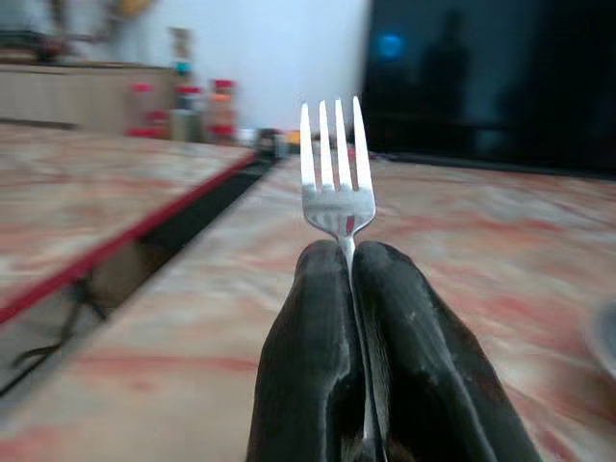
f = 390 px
Work out how far point 157,355 is from the camera's viewpoint. A rough figure will do.
Point 157,355 sits about 285 millimeters away.
What's the additional depth of point 271,267 compared with point 216,327? A rough figure will do.
Point 271,267 is farther by 99 millimeters.
Depth of point 542,292 from the viewer? A rough figure will do.
Somewhere near 386 millimeters.
